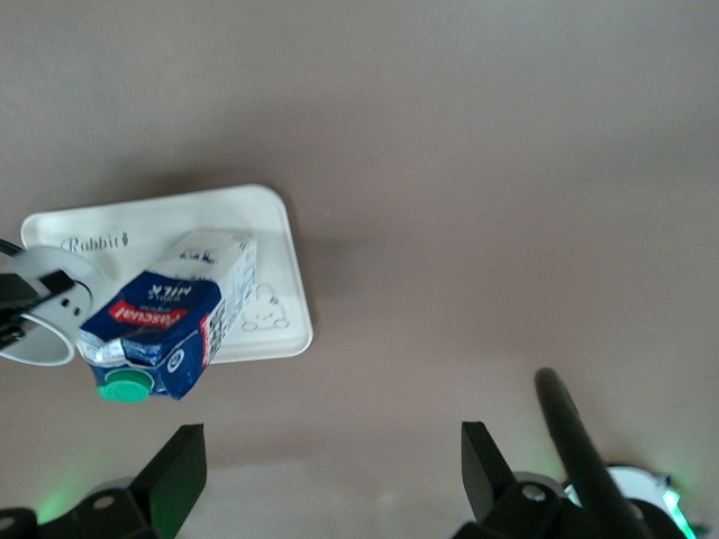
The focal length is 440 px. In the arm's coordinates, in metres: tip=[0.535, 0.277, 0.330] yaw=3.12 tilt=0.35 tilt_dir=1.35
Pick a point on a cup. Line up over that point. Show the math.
Cup: at (45, 314)
Going straight down, the gripper lands at: (370, 188)
Offset right in the image ≈ -0.260 m
Offset up in the image ≈ -0.061 m
Image right, in the arm's axes = (cos(yaw), sin(yaw)) = (cos(3.12), sin(3.12)) = (-1.000, 0.022)
Image up, in the arm's axes = (-sin(yaw), cos(yaw)) = (-0.022, -1.000)
Move = offset right × image right + offset up × image up = -0.260 × (-1.000, 0.022) + (-0.061) × (-0.022, -1.000) = (0.261, 0.055) m
Target = tip + move = (0.535, 0.277) + (0.261, 0.055) = (0.796, 0.332) m
Length of the move = √(0.261² + 0.055²) = 0.267 m
Lined up already (within 0.02 m)? 0.267 ≥ 0.02, so no
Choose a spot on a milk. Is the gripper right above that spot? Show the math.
Milk: at (170, 319)
Going straight down, the gripper lands at: (370, 188)
Offset right in the image ≈ -0.139 m
Offset up in the image ≈ -0.046 m
Image right, in the arm's axes = (cos(yaw), sin(yaw)) = (cos(3.12), sin(3.12)) = (-1.000, 0.022)
Image up, in the arm's axes = (-sin(yaw), cos(yaw)) = (-0.022, -1.000)
Move = offset right × image right + offset up × image up = -0.139 × (-1.000, 0.022) + (-0.046) × (-0.022, -1.000) = (0.140, 0.043) m
Target = tip + move = (0.535, 0.277) + (0.140, 0.043) = (0.675, 0.320) m
Length of the move = √(0.140² + 0.043²) = 0.146 m
Lined up (within 0.02 m)? 0.146 ≥ 0.02, so no
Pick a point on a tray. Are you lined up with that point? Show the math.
Tray: at (270, 225)
Going straight down, the gripper lands at: (370, 188)
Offset right in the image ≈ -0.109 m
Offset up in the image ≈ -0.038 m
Image right, in the arm's axes = (cos(yaw), sin(yaw)) = (cos(3.12), sin(3.12)) = (-1.000, 0.022)
Image up, in the arm's axes = (-sin(yaw), cos(yaw)) = (-0.022, -1.000)
Move = offset right × image right + offset up × image up = -0.109 × (-1.000, 0.022) + (-0.038) × (-0.022, -1.000) = (0.110, 0.036) m
Target = tip + move = (0.535, 0.277) + (0.110, 0.036) = (0.645, 0.313) m
Length of the move = √(0.110² + 0.036²) = 0.116 m
Lined up (within 0.02 m)? 0.116 ≥ 0.02, so no
